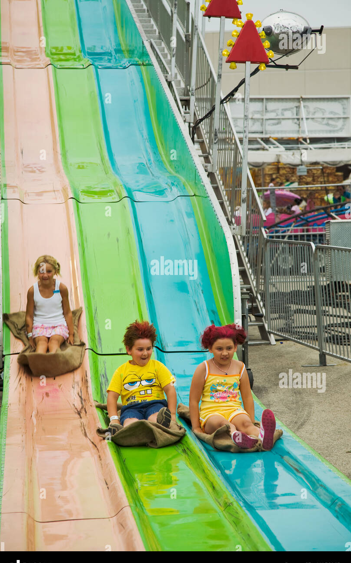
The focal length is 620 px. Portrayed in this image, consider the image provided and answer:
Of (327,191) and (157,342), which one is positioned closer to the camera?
(157,342)

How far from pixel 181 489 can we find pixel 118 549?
0.73 meters

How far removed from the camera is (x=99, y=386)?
5800 mm

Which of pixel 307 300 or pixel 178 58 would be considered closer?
pixel 307 300

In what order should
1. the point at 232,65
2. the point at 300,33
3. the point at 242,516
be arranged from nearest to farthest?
the point at 242,516 < the point at 232,65 < the point at 300,33

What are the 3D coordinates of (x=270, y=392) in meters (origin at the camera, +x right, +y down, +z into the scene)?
(1.03, 1.21, 6.77)

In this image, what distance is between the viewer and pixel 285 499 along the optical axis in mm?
3809

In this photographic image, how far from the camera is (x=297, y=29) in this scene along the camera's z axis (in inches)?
523

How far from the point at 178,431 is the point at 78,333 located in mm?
2119

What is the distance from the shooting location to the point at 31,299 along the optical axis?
630cm

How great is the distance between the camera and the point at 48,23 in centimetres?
1247

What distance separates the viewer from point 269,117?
24.6m

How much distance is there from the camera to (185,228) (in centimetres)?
784

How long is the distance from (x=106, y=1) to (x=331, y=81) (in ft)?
76.4

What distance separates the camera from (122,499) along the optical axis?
152 inches

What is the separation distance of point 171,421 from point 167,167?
211 inches

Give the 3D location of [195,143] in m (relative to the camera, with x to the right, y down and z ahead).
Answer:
(0.33, -2.31, 10.46)

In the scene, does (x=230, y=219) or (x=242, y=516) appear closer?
(x=242, y=516)

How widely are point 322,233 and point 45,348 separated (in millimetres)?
7843

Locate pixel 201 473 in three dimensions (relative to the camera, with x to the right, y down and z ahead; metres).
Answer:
(0.18, 1.31, 4.23)

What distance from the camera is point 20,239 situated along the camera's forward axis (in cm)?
745

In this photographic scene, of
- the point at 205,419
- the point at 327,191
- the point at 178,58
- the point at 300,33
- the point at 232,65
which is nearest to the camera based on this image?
the point at 205,419

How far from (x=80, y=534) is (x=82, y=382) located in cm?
242
